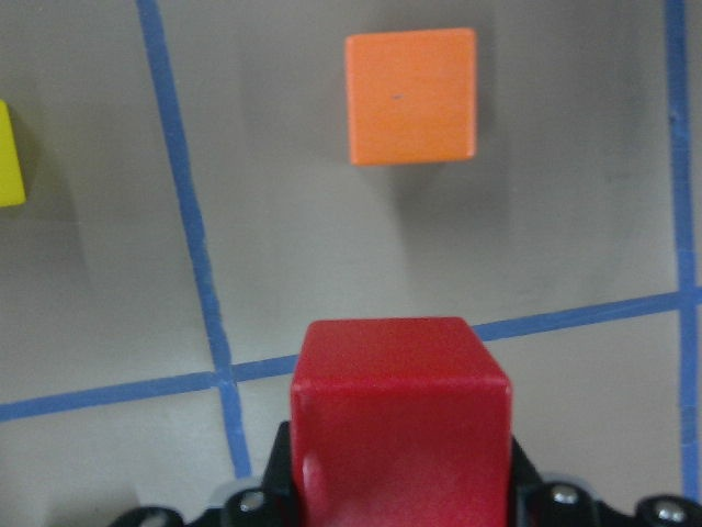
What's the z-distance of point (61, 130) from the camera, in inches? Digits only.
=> 9.6
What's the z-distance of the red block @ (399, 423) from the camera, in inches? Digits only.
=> 4.5
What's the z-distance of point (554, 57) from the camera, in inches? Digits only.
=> 9.6
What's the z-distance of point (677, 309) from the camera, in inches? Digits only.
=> 10.5
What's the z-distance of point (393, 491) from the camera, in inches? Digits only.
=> 4.5
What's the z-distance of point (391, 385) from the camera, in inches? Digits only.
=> 4.5
